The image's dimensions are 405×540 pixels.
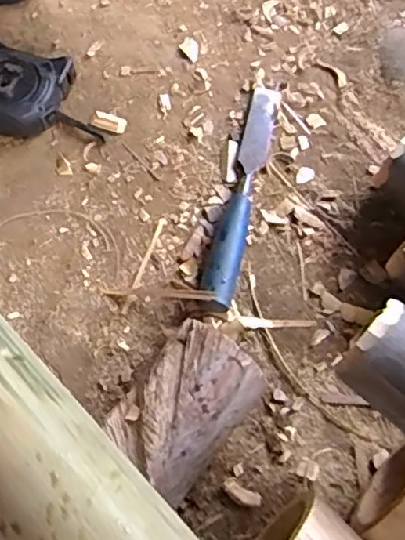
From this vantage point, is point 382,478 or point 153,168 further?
point 153,168

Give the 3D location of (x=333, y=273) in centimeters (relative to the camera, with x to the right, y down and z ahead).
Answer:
(10.6, 0.1, 48.7)

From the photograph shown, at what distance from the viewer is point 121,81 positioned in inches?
21.38

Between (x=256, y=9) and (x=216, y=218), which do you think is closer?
(x=216, y=218)

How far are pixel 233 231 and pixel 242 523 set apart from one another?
209 mm

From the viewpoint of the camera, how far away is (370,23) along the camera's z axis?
1.933ft

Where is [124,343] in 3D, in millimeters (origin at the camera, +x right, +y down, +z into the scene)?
(-61, 56, 456)

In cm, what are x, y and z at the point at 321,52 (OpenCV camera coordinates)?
(12.0, -22.0, 57.4)

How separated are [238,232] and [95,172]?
0.139m

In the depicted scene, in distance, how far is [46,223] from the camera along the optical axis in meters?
0.482

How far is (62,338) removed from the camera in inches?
17.71

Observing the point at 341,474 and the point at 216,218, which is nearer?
the point at 341,474

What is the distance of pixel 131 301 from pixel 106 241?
56 millimetres

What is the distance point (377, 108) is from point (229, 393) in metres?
0.313

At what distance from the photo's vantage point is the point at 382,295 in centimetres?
48.2

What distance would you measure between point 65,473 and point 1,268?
0.209 metres

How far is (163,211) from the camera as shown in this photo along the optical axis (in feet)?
1.625

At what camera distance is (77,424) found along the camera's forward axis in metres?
0.336

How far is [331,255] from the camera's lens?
19.39 inches

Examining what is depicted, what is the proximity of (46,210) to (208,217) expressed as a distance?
0.456 ft

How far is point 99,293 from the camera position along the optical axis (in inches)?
18.27

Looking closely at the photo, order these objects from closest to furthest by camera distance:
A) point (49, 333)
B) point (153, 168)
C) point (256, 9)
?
1. point (49, 333)
2. point (153, 168)
3. point (256, 9)

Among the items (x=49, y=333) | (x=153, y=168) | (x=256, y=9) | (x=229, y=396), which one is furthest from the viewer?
(x=256, y=9)
